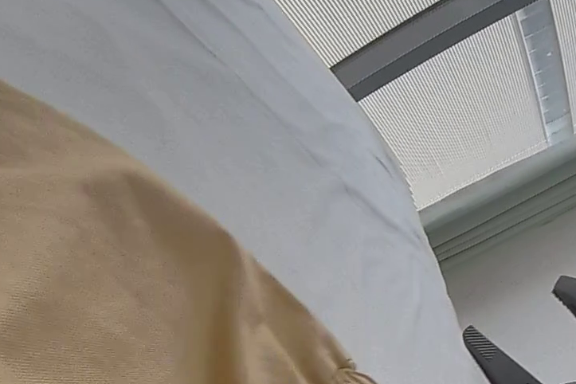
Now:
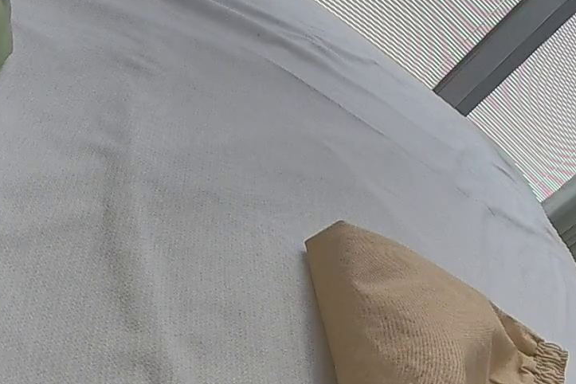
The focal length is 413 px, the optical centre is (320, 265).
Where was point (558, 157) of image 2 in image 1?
[441, 169]
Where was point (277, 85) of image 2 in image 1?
out of view
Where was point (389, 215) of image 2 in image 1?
[165, 136]
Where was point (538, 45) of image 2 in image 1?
[446, 48]
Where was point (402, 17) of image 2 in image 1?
out of view
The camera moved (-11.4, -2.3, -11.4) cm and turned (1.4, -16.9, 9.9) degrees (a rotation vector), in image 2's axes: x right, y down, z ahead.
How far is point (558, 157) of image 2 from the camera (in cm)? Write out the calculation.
In image 1: (441, 169)
Lens distortion: too large to triangulate
Depth by eye ≈ 156.4 cm
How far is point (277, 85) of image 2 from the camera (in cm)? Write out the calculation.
In image 1: out of view, so can't triangulate
Depth by eye ≈ 44.9 cm
